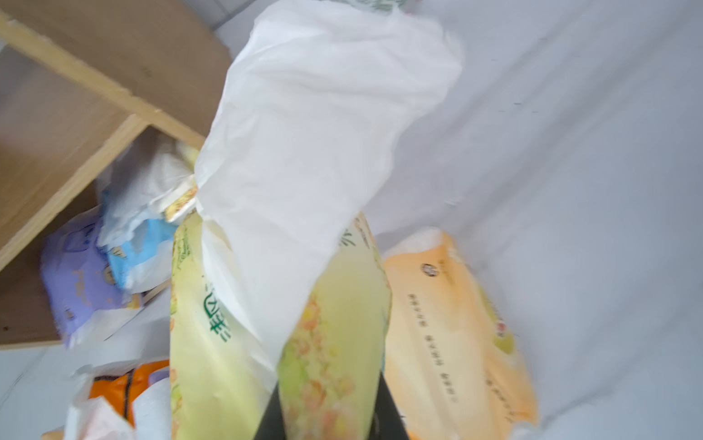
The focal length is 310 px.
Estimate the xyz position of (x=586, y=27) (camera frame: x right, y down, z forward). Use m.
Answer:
(0.221, -0.170, 0.294)

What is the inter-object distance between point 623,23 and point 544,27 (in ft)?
0.215

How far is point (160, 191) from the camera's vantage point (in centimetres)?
26.8

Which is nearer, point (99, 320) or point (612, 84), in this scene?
point (612, 84)

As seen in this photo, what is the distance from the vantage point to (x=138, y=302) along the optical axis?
1.195 feet

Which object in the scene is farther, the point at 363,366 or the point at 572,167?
the point at 572,167

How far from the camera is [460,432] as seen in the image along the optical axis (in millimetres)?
211

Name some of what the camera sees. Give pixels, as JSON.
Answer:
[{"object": "yellow-green tissue box", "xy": [331, 335]}]

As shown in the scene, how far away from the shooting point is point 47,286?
337 millimetres

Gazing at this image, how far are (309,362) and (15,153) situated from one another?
36.2 cm

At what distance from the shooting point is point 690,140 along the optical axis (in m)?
0.231

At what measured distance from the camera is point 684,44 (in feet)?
0.800

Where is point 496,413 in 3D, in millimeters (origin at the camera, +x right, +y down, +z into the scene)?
(96, 120, 215)

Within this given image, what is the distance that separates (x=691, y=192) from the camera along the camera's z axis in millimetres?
223

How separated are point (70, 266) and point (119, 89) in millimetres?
252

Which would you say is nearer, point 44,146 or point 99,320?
point 44,146

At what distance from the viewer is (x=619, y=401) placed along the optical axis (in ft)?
0.697

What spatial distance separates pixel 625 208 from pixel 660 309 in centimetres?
6.9
